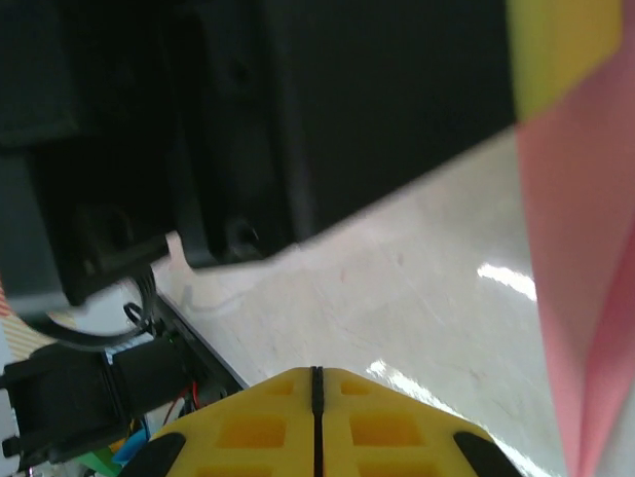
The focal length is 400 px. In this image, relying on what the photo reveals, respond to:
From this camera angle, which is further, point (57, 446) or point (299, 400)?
point (57, 446)

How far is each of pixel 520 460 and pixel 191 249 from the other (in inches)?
4.89

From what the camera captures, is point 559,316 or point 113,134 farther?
point 559,316

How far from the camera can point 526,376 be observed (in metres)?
0.12

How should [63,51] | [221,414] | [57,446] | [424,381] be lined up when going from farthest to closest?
[57,446]
[424,381]
[221,414]
[63,51]

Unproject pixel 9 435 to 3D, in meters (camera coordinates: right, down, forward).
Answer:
(-0.214, 0.137, 0.276)

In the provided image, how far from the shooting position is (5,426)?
278 mm

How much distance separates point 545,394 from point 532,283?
0.03 metres

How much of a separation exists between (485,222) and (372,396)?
2.68 inches

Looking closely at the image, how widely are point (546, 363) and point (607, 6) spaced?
0.09m

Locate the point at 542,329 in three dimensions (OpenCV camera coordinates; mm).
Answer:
(62, 25, 112)

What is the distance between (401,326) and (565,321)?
0.200 feet

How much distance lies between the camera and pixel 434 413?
6.7cm

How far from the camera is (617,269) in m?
0.10

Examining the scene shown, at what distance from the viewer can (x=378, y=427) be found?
70mm

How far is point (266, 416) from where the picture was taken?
69 millimetres

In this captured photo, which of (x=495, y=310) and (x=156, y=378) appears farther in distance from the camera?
(x=156, y=378)

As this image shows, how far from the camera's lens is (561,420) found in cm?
11.3

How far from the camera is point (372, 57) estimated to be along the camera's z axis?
0.178ft

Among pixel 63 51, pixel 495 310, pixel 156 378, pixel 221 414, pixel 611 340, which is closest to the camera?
pixel 63 51

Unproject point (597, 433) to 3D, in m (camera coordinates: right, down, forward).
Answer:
(0.074, 0.051, 0.106)

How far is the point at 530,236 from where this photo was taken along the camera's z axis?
109mm

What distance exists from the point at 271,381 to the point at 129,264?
0.119 ft
